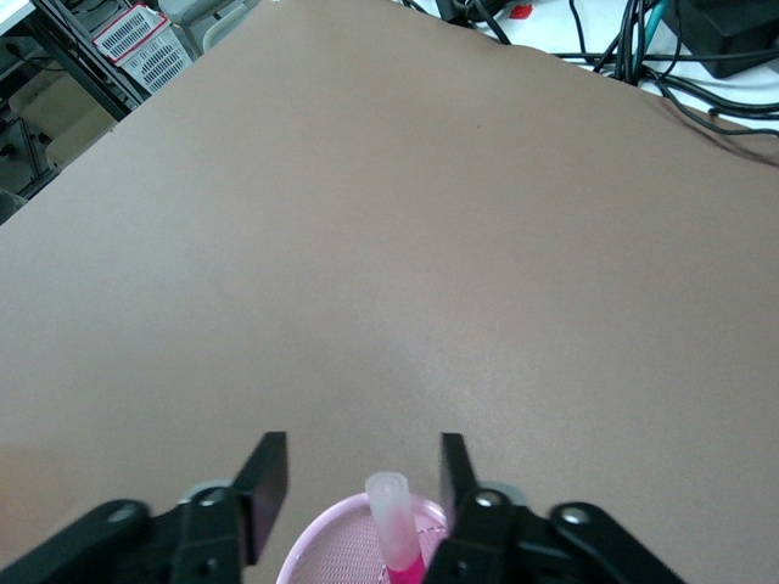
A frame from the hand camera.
The magenta-pink marker near [385, 487] sits 0.4 in from the gripper's fingertips.
